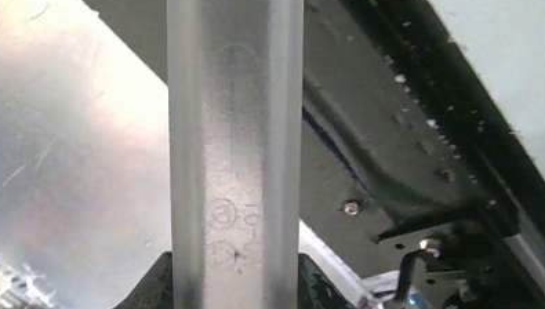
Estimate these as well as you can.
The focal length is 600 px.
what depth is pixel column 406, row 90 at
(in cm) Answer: Approx. 31.1 cm
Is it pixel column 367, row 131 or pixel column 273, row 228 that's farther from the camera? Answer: Pixel column 367, row 131
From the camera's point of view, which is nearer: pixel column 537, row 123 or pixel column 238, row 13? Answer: Pixel column 238, row 13
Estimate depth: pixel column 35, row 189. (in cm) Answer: Approx. 47.0 cm
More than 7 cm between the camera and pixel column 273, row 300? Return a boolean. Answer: True
